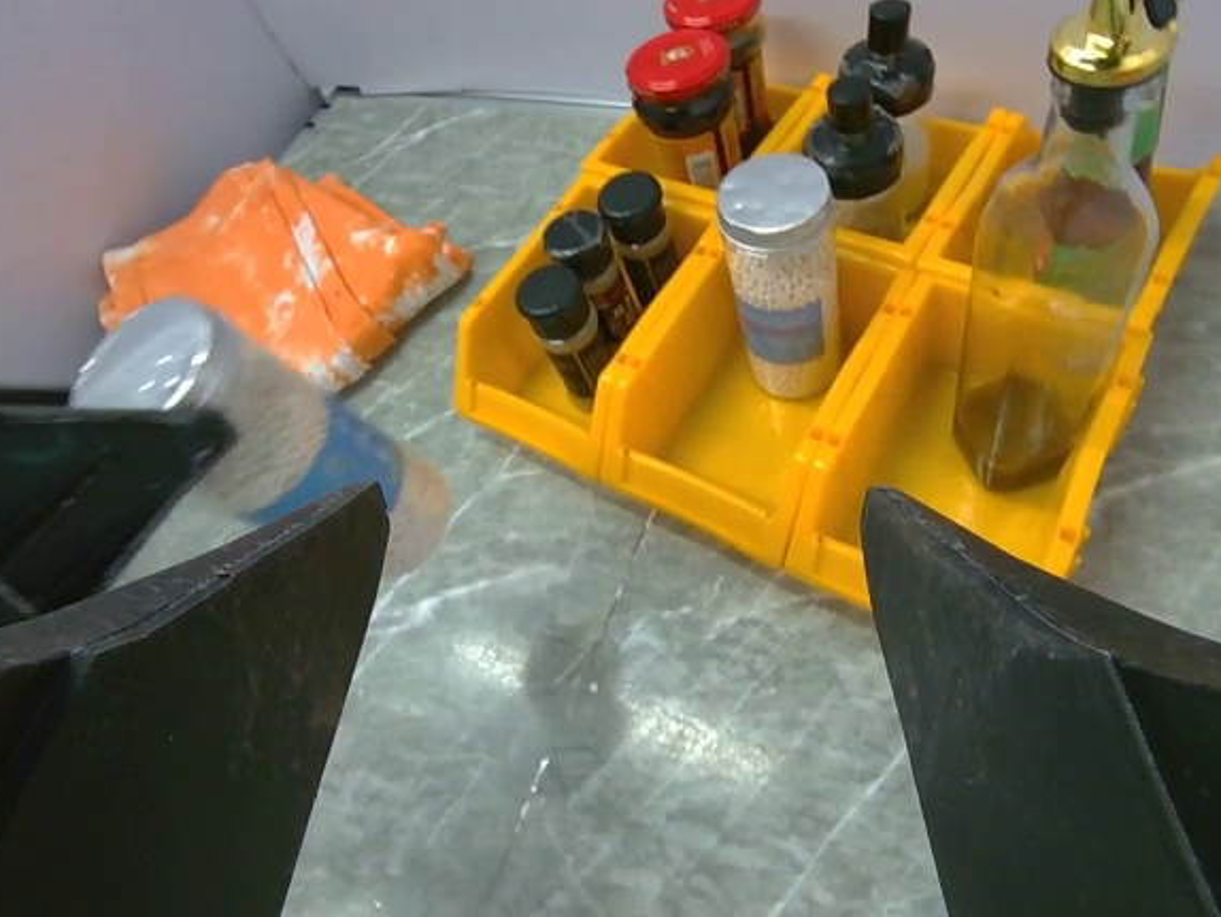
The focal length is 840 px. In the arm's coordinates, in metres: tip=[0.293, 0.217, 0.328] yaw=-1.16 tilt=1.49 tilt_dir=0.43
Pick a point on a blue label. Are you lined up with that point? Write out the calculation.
Blue label: pixel (352, 458)
Spot straight below the gripper: (806, 810)
Error right in the picture ≈ -0.144 m
Error up in the picture ≈ 0.097 m
Picture right, in the arm's axes = (cos(yaw), sin(yaw)) = (cos(-1.16), sin(-1.16)) = (0.399, -0.917)
Picture up, in the arm's axes = (-sin(yaw), cos(yaw)) = (0.917, 0.399)
Move = error right * picture right + error up * picture up = -0.144 * (0.399, -0.917) + 0.097 * (0.917, 0.399) = (0.031, 0.171) m
Goal = tip + move = (0.293, 0.217) + (0.031, 0.171) = (0.324, 0.388) m
Distance to move = sqrt(0.031^2 + 0.171^2) = 0.174 m
Lined up (within 0.02 m)? 0.174 >= 0.02, so no
